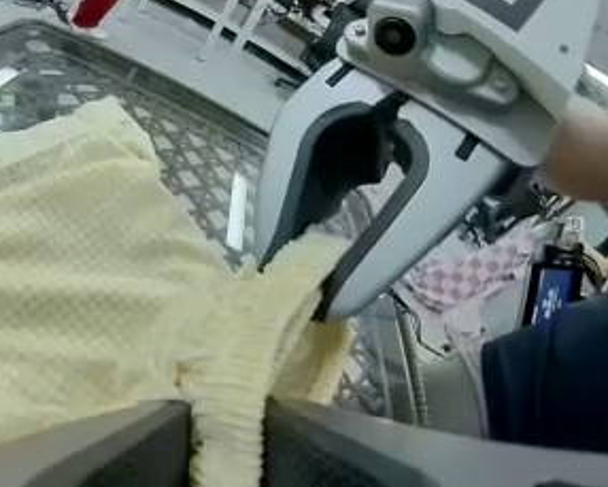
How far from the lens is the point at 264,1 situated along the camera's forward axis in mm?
2835

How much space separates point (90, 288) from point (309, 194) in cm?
13.4

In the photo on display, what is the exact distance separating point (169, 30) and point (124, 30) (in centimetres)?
56.1

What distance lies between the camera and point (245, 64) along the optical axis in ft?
9.301

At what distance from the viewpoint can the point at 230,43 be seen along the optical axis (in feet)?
9.916

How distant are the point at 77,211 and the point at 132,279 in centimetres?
6.2

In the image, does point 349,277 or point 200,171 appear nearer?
point 349,277

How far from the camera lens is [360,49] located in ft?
0.466

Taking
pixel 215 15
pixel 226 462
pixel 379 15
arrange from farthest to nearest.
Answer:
1. pixel 215 15
2. pixel 379 15
3. pixel 226 462

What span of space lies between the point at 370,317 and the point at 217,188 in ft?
0.767

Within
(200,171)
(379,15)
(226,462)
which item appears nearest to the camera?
(226,462)

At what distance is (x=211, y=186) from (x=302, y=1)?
361.5 cm

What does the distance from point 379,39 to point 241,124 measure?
36.3 cm

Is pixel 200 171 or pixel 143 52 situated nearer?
pixel 200 171

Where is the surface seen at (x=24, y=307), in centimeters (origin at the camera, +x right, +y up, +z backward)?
(-14.5, -3.5, -12.6)

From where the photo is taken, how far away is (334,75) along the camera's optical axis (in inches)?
6.07

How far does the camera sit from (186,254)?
8.78 inches

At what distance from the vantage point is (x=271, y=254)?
141 millimetres

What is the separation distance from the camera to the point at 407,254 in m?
0.127

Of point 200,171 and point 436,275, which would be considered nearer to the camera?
point 200,171

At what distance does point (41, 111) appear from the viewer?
237 mm

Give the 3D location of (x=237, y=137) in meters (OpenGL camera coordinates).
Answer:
(-0.090, 0.152, -0.435)

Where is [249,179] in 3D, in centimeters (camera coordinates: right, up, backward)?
(-6.6, 8.1, -39.8)
